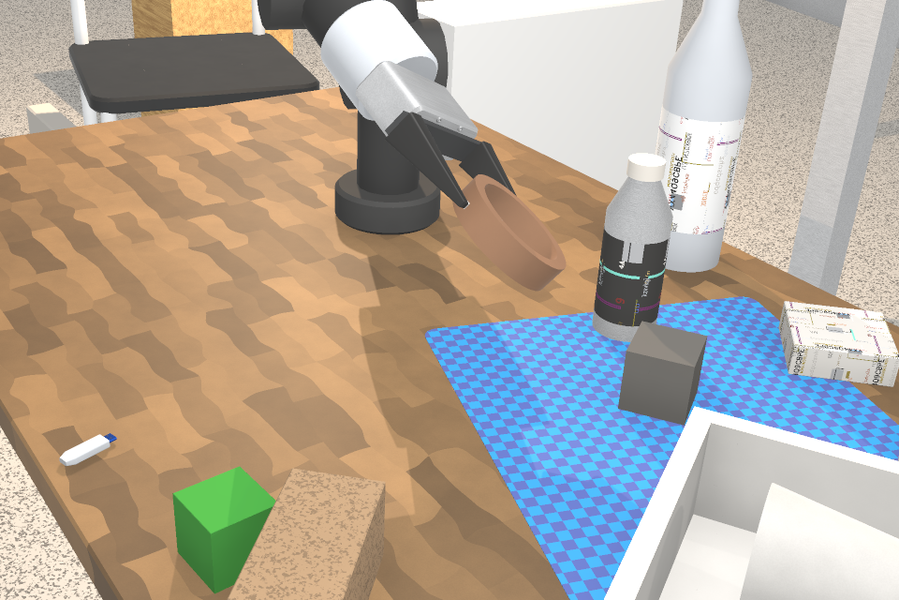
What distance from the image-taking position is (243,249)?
103.9 cm

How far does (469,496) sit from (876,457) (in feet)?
0.838

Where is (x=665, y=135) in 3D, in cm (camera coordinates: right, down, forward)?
(19.9, -15.2, 100.5)

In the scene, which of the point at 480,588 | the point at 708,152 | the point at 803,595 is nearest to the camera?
the point at 803,595

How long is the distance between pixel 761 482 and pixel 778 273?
41.4 cm

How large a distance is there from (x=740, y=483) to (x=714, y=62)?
423mm

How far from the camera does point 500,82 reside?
6.177ft

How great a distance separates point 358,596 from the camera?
59.8cm

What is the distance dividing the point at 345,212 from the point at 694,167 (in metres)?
0.343

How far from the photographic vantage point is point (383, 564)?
2.170 ft

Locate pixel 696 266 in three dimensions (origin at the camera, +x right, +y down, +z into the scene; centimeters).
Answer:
(23.6, -3.2, 104.2)

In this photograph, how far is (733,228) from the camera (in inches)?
108.71

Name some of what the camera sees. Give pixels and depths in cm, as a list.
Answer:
- bottle (633, 251): 87.9 cm

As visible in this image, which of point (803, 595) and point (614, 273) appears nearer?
point (803, 595)

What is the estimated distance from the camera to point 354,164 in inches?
49.33

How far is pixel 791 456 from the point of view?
2.185 feet

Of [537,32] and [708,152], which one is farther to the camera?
[537,32]

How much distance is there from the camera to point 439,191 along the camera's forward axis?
1110mm
